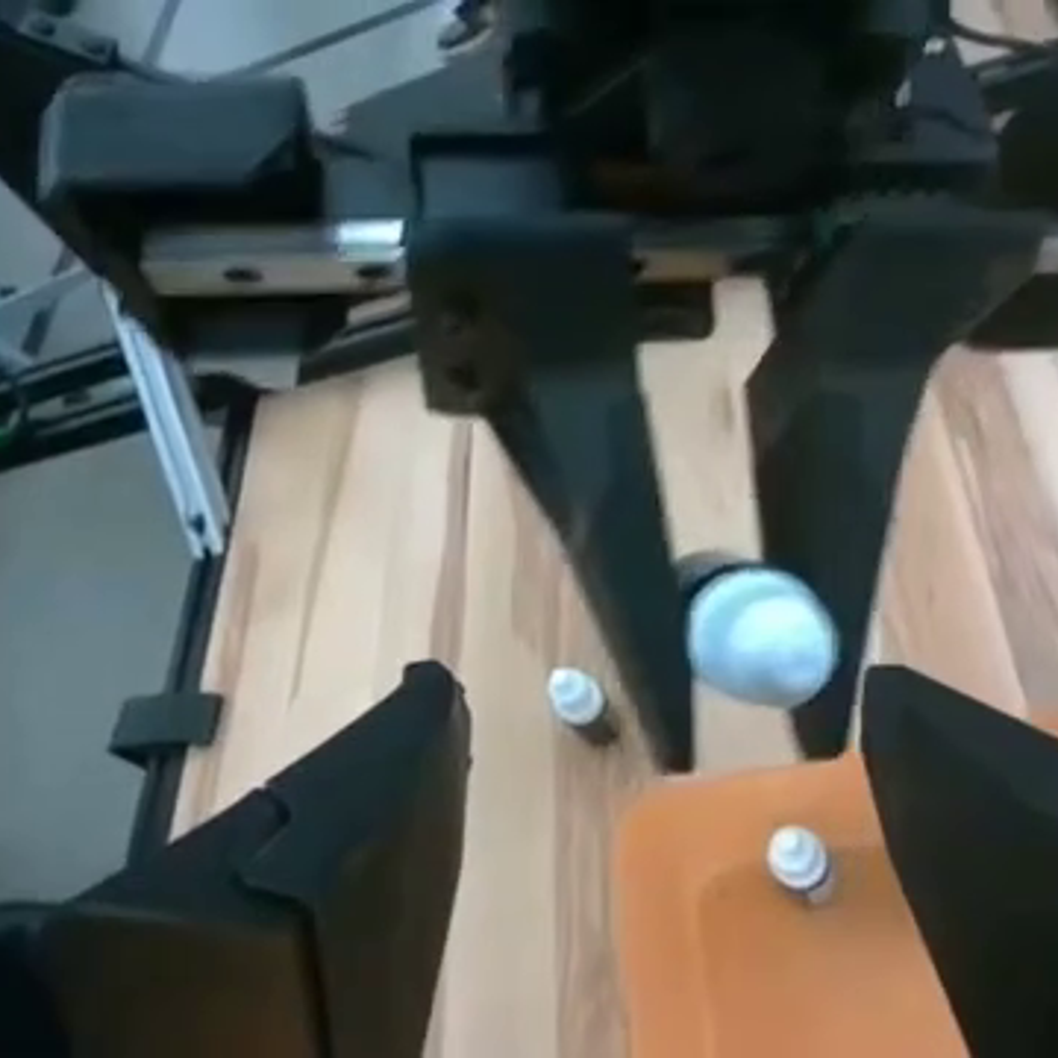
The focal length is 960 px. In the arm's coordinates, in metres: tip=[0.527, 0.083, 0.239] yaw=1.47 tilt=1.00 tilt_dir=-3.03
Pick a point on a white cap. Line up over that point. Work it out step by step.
White cap: pixel (759, 630)
Where the gripper would land: (853, 1021)
Offset right in the image ≈ 0.010 m (as if seen from straight overhead; perspective puts the point's pixel left of the landing spot)
Offset up in the image ≈ 0.013 m
Image right, in the arm's axes = (cos(yaw), sin(yaw)) = (cos(1.47), sin(1.47)) = (0.101, 0.995)
Image up, in the arm's axes = (-sin(yaw), cos(yaw)) = (-0.995, 0.101)
Move = offset right · image right + offset up · image up = 0.010 · (0.101, 0.995) + 0.013 · (-0.995, 0.101) = (-0.012, 0.011) m
Target = tip + move = (0.527, 0.083) + (-0.012, 0.011) = (0.515, 0.094) m
Distance to move = √((-0.012)² + 0.011²) = 0.016 m
Lined up to begin with (within 0.02 m)? 0.016 < 0.02, so yes
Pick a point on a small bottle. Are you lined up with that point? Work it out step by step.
Small bottle: pixel (577, 695)
Where the gripper would land: (853, 1021)
Offset right in the image ≈ -0.081 m
Offset up in the image ≈ 0.109 m
Image right, in the arm's axes = (cos(yaw), sin(yaw)) = (cos(1.47), sin(1.47)) = (0.101, 0.995)
Image up, in the arm's axes = (-sin(yaw), cos(yaw)) = (-0.995, 0.101)
Move = offset right · image right + offset up · image up = -0.081 · (0.101, 0.995) + 0.109 · (-0.995, 0.101) = (-0.117, -0.070) m
Target = tip + move = (0.527, 0.083) + (-0.117, -0.070) = (0.410, 0.013) m
Distance to move = √((-0.117)² + (-0.070)²) = 0.136 m
Lined up (within 0.02 m)? 0.136 ≥ 0.02, so no
